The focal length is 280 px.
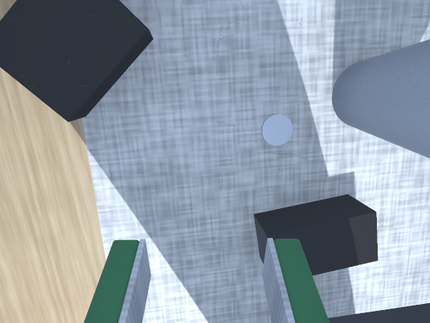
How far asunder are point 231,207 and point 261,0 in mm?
149

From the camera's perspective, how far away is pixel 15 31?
0.477ft

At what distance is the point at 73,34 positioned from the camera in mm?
149

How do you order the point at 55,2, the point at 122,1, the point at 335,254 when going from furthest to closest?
the point at 335,254 → the point at 122,1 → the point at 55,2

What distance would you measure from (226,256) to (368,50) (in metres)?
0.189

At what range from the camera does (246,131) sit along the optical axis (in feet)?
0.688

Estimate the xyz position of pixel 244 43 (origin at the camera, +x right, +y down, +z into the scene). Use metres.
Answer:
(0.020, -0.081, 0.194)

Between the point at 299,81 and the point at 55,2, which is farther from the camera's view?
the point at 299,81

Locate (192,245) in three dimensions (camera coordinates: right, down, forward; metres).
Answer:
(-0.018, 0.066, 0.227)

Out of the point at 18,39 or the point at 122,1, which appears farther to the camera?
the point at 122,1

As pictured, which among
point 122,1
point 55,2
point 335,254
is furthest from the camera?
point 335,254

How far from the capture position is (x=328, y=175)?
0.746 ft

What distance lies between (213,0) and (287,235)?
164 mm

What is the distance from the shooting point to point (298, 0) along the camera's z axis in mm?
192

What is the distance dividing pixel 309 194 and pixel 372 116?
3.34 inches

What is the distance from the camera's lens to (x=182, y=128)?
0.203 meters

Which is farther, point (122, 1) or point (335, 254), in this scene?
point (335, 254)

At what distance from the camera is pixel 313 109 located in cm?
21.2

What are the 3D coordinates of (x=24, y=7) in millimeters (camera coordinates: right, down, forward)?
(-98, -79, 143)

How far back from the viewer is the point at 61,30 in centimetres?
14.8

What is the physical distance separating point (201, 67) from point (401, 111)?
0.121m

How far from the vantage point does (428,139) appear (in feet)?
0.414

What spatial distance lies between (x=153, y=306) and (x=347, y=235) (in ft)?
0.531
